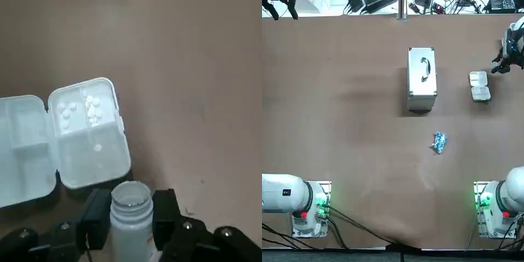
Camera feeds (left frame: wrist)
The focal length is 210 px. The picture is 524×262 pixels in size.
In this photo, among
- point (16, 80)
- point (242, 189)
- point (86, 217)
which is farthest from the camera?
point (16, 80)

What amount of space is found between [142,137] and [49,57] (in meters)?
0.149

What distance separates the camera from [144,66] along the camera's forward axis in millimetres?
261

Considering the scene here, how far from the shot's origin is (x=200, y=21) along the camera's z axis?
27.2cm

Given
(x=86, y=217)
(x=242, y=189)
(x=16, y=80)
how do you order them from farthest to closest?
(x=16, y=80), (x=242, y=189), (x=86, y=217)

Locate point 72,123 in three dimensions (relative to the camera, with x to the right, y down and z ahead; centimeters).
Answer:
(-6.3, -0.8, 23.2)

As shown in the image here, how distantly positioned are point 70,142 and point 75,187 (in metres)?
0.047

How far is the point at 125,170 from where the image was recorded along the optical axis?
0.696ft

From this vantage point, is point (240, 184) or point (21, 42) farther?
point (21, 42)

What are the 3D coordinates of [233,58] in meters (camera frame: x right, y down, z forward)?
(0.133, -0.094, 0.263)

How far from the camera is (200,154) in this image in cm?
24.0

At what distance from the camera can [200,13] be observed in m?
0.275

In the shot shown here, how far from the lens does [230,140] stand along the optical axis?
243 mm

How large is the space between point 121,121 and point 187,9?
0.598ft

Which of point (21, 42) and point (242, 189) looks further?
point (21, 42)

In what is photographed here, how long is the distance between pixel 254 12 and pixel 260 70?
85 mm

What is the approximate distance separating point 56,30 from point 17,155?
0.520 ft

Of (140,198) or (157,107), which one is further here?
(157,107)

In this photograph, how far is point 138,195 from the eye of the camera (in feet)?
0.412

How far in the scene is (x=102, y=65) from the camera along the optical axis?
0.261m

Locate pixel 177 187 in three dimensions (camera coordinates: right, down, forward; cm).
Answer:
(5.3, 6.3, 23.4)

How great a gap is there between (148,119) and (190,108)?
0.174 feet

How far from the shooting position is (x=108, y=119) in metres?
0.226
